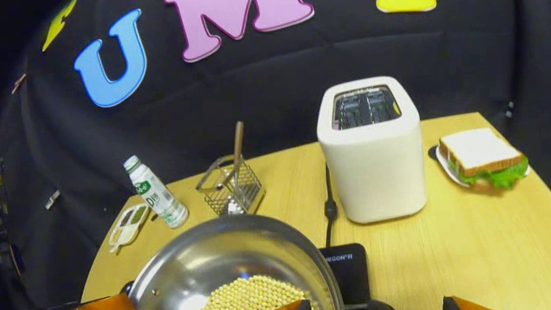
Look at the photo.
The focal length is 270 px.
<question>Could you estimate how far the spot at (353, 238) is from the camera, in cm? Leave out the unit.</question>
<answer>34.7</answer>
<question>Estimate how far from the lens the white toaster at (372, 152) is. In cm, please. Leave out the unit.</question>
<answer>27.6</answer>
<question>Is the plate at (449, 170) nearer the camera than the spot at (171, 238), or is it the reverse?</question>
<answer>plate at (449, 170)</answer>
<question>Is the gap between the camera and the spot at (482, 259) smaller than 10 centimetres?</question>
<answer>No</answer>
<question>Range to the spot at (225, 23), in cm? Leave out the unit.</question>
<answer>64.6</answer>
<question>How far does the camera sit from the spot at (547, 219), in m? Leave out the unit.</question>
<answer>0.196</answer>
